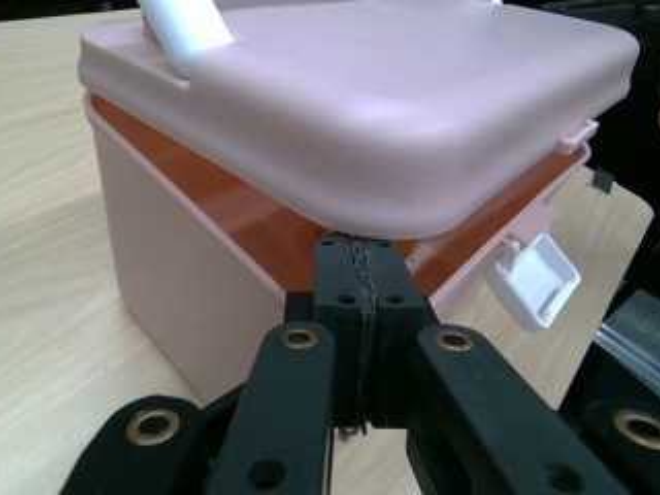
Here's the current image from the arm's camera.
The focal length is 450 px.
**Question:** Order the spot at <209, 374> and the lid at <372, 106> by distance to the camera: which is closest?
**Answer:** the lid at <372, 106>

**Question:** How far does the camera sit from the spot at <62, 316>, in millimeters?
**Answer:** 239 mm

**Question:** If I'm looking through this camera, how far away is the spot at <118, 339>, in millimeters?
**Answer:** 239 mm

**Question:** How far does the lid at <372, 106> sit from the spot at <646, 207>, in millimeters?
**Answer:** 515 mm

**Question:** At what distance from the camera does the spot at <42, 180> appear, in millimeters?
**Answer:** 306 mm

**Question:** Tell me the distance from the viewpoint to the spot at <1, 141>. Measure in millimeters.
**Answer:** 322 mm

**Question:** How far does the camera sit from the spot at <646, 207>, in millimeters?
**Answer:** 488 mm

**Question:** Give the 3D distance separating the spot at <118, 339> and the spot at <1, 141>. Measure in millimeters.
**Answer:** 202 mm

